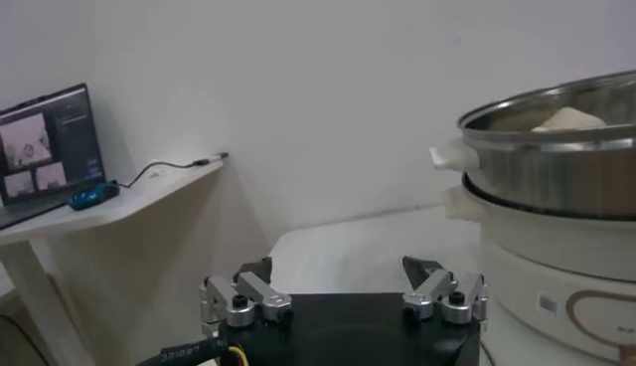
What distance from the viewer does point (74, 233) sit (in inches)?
36.12

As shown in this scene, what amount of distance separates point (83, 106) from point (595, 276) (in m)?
0.980

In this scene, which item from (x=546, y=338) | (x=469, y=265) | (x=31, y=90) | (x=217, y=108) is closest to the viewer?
(x=546, y=338)

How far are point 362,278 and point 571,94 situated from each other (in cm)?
39.1

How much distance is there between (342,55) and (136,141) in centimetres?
54.7

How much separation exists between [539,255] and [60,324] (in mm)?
1034

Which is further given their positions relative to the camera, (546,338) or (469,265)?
(469,265)

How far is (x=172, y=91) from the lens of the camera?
2.474 feet

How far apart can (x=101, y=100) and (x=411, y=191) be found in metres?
0.776

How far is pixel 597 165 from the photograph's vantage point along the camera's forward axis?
9.28 inches

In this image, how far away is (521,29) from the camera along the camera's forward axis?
584 mm

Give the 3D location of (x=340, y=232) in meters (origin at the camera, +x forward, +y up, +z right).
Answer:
(0.710, -0.100, 0.042)

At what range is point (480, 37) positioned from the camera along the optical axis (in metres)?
0.601

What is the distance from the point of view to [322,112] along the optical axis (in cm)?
70.2

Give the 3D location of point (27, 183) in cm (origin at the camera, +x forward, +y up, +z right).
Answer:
(82.9, 0.7, -75.4)

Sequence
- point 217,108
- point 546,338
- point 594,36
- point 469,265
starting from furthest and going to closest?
point 217,108 → point 594,36 → point 469,265 → point 546,338

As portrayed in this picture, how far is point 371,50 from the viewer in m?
0.646

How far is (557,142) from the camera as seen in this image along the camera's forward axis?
0.249 meters

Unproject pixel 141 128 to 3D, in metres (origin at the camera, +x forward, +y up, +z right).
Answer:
(0.797, 0.141, -0.441)

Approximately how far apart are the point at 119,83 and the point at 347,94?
0.547 m

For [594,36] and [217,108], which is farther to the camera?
[217,108]

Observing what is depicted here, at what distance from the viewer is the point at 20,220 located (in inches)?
23.41

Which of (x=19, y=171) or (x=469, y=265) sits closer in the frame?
(x=469, y=265)
